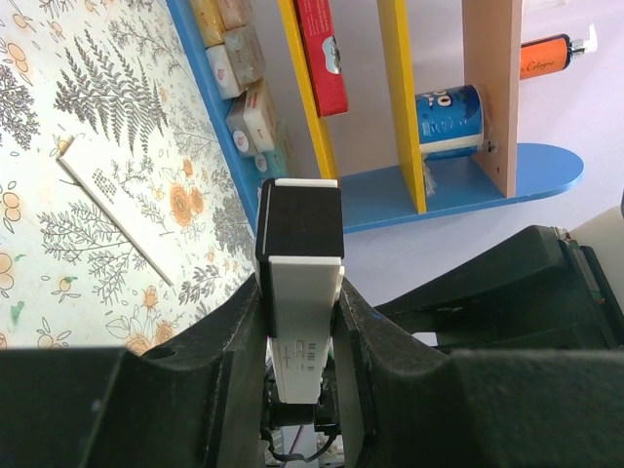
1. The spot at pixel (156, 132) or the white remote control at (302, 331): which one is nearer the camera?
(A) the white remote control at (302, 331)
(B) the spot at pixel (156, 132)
A
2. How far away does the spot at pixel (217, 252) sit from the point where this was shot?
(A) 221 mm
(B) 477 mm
B
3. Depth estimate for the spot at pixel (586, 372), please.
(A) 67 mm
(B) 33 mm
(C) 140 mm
B
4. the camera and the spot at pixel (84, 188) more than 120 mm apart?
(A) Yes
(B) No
A
